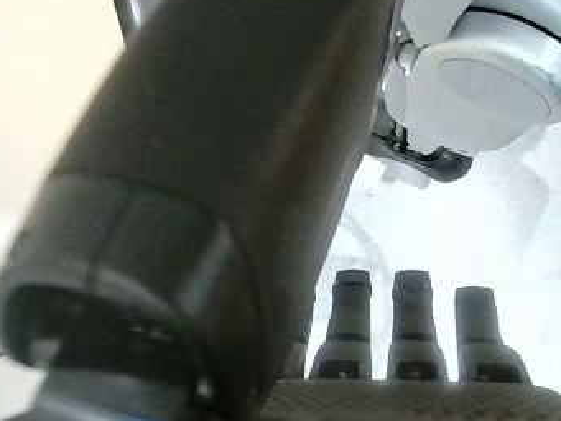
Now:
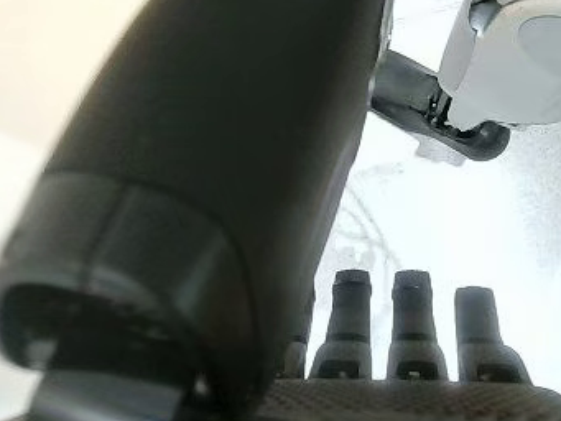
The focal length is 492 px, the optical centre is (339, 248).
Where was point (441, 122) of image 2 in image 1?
[404, 147]
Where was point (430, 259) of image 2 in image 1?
hidden
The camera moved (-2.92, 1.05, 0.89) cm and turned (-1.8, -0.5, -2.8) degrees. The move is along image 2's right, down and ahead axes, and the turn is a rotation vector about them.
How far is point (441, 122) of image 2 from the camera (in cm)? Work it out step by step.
Same point in image 1: (404, 147)
Lens distortion: small
With the camera's turn undone = (404, 147) rotated by (1.8, 0.5, 2.8) degrees = (414, 134)
Shift in x = 414 - 441 = -27 px
Pixels from centre = 414 - 339 = 75 px
Depth = (focal length · move right - pixels from centre · move ahead) / shift = (492 · (-2.92) - 75 · 0.89) / (-27) = (-1436.64 - 66.75) / (-27) = -1503.39 / (-27) = 55.7 cm
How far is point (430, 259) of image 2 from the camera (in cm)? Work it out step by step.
Same point in image 1: hidden, so can't triangulate
Depth ≈ 66.2 cm
